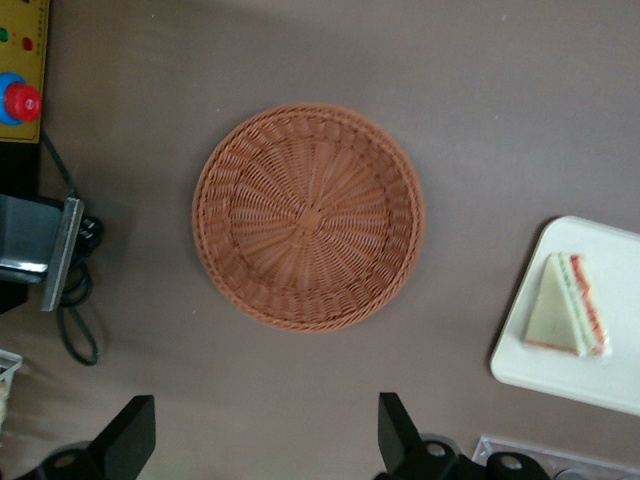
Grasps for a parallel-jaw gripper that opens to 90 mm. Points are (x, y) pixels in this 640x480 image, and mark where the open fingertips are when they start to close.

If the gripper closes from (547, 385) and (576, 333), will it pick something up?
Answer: No

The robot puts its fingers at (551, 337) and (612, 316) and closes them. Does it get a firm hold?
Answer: Yes

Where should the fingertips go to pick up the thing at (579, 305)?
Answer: [[576, 359], [604, 304]]

